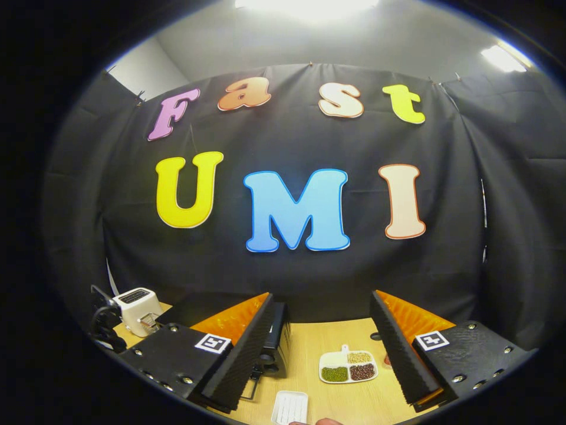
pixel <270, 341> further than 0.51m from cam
no
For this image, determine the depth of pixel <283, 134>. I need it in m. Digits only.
0.622
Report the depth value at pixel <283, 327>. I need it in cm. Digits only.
38.8
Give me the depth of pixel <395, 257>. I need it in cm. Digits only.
54.4
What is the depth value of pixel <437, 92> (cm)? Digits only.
54.4
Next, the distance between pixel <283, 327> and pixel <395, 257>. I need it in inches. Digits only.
17.6
